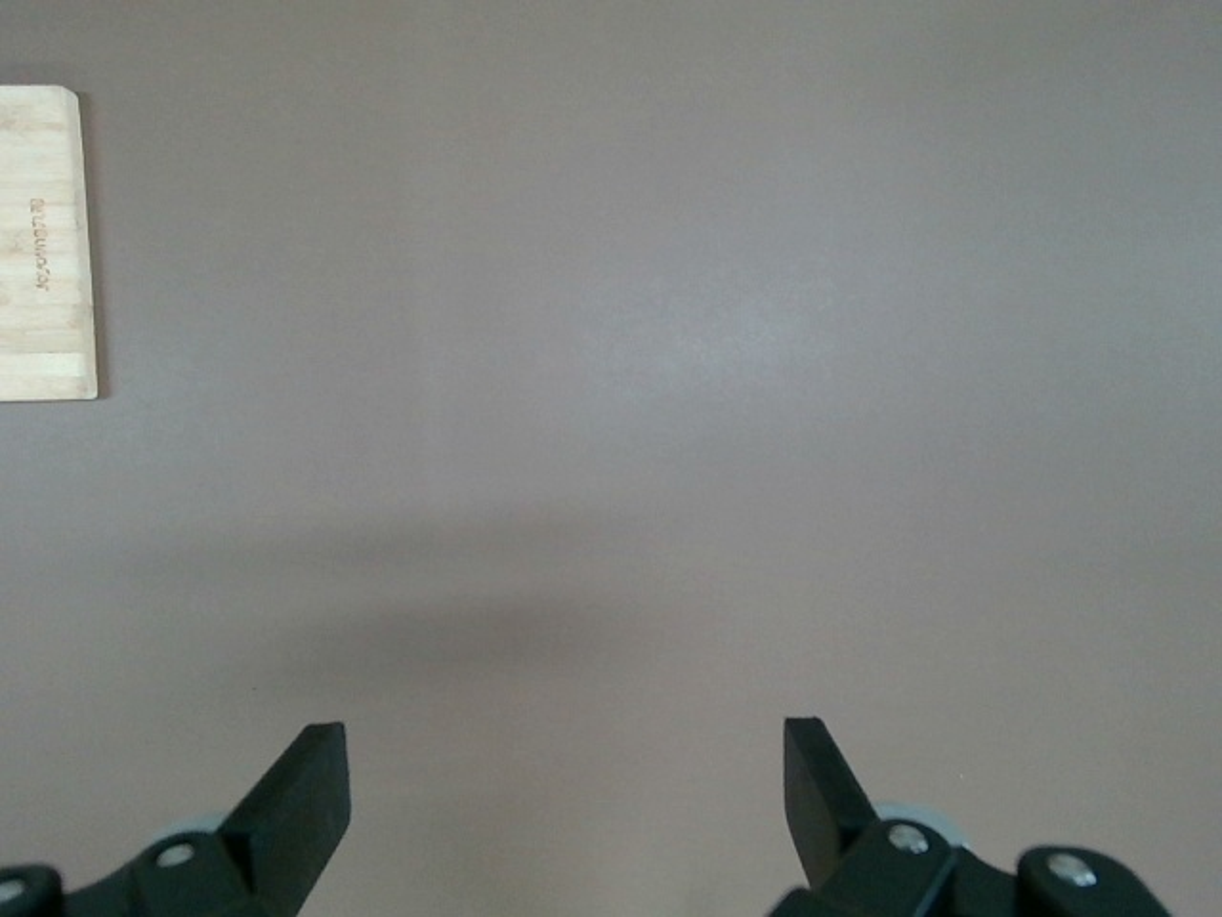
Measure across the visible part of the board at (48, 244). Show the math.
Actual size ≈ 24.1 cm
Opposite edges: (48, 86), (48, 400)
Size in pixels = 400 - 86 = 314 px
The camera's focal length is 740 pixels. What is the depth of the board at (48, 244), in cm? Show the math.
Distance = focal length × actual size / size in pixels = 740 × 24.1 / 314 = 56.8 cm
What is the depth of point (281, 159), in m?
0.58
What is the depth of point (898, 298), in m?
0.60
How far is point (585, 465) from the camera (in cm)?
60.4
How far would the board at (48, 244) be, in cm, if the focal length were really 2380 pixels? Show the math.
Distance = focal length × actual size / size in pixels = 2380 × 24.1 / 314 = 182.7 cm
